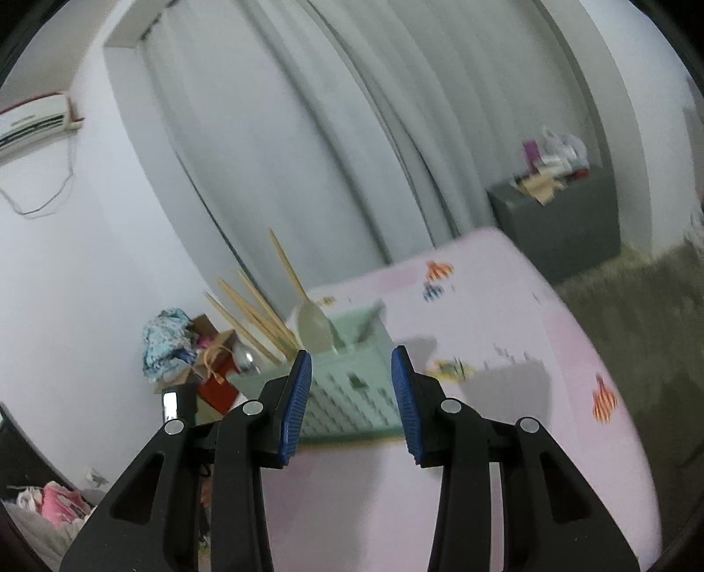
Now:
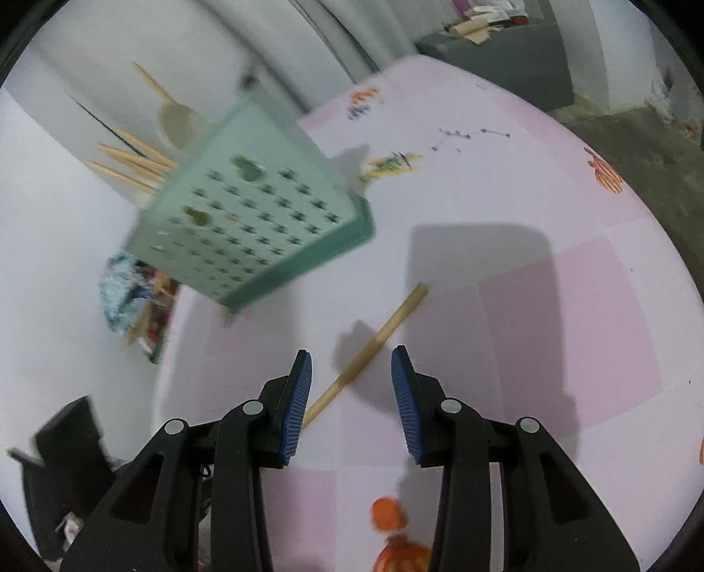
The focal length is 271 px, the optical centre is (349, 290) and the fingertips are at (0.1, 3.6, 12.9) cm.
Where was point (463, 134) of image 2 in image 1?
[510, 355]
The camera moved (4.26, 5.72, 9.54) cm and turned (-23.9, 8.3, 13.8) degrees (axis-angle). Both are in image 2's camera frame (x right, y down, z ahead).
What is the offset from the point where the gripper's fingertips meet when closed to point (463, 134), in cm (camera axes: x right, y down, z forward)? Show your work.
Match in image 1: (510, 355)
Lens distortion: too large to triangulate
Depth ≈ 20.6 cm
Right of the camera ≈ 10.7 cm
Down from the camera ≈ -14.6 cm
Offset = (right, down, depth) - fingertips = (10.7, -14.6, 20.6) - (0.1, 3.6, 12.9) = (10.6, -18.2, 7.7) cm
Between the fingers? no
